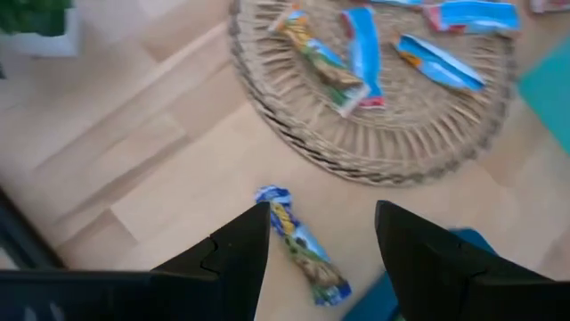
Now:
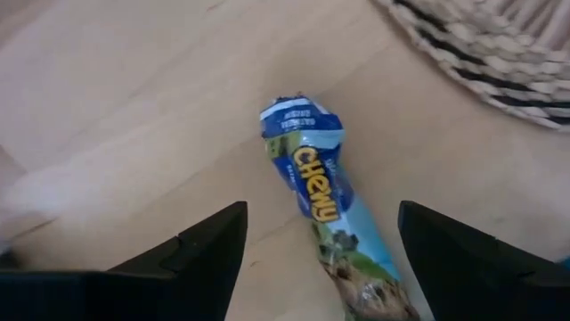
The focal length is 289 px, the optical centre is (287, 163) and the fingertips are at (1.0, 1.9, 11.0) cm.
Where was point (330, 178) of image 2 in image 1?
[289, 214]
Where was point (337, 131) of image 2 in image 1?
[288, 195]
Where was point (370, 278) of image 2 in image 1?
[318, 263]
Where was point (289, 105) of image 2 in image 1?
[267, 190]
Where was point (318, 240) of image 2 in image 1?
[288, 246]
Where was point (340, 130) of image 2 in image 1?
[289, 195]
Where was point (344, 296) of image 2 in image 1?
[308, 276]
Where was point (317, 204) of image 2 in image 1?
[285, 226]
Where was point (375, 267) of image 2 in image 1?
[318, 257]
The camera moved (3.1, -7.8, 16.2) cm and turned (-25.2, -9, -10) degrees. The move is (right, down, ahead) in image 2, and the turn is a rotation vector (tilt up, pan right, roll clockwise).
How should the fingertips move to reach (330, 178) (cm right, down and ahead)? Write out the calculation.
In image 1: (289, 214)
Lens distortion: small
Without the rotation = (289, 214) rotated by (25.2, 9, 10) degrees = (338, 88)
Shift in y = 88 - 178 = -90 px
Pixels from centre = 88 - 163 = -75 px
Depth = (focal length · move down - pixels from centre · move ahead) / shift = (289 · (-7.8) - (-75) · 16.2) / (-90) = (-2254.2 - (-1215)) / (-90) = -1039.2 / (-90) = 11.5 cm
Right of the camera = (x - centre x) · depth / focal length = (330 - 287) · 11.5 / 289 = 1.7 cm
Down from the camera = (y - centre y) · depth / focal length = (178 - 163) · 11.5 / 289 = 0.6 cm
Offset = (right, down, depth) - fingertips = (1.7, 0.6, 11.5) - (1.0, 1.9, 11.0) = (0.7, -1.3, 0.5) cm
Would closing now pinch that exact spot? maybe
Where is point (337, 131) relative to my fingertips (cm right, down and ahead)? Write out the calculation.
In image 1: (288, 195)
Lens distortion: small
Without the rotation = (288, 195) rotated by (25.2, 9, 10) degrees = (341, 68)
Shift in y = 68 - 131 = -63 px
Pixels from centre = 68 - 163 = -95 px
Depth = (focal length · move down - pixels from centre · move ahead) / shift = (289 · (-7.8) - (-95) · 16.2) / (-63) = (-2254.2 - (-1539)) / (-63) = -715.2 / (-63) = 11.4 cm
Right of the camera = (x - centre x) · depth / focal length = (337 - 287) · 11.4 / 289 = 2.0 cm
Down from the camera = (y - centre y) · depth / focal length = (131 - 163) · 11.4 / 289 = -1.3 cm
Offset = (right, down, depth) - fingertips = (2.0, -1.3, 11.4) - (1.0, 1.9, 11.0) = (1.0, -3.2, 0.4) cm
Would closing now pinch that exact spot? no
